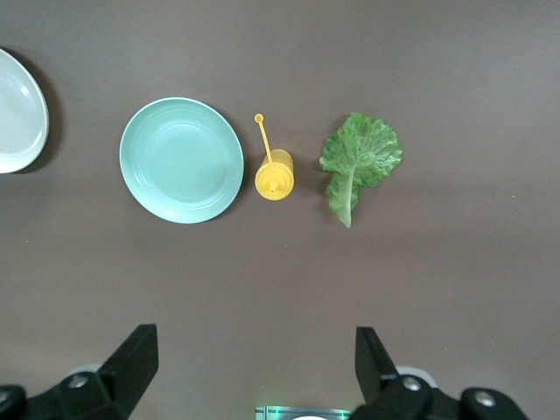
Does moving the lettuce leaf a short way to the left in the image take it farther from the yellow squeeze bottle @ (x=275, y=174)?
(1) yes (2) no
2
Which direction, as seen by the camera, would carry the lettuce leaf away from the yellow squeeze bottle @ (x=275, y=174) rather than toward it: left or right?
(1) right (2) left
1
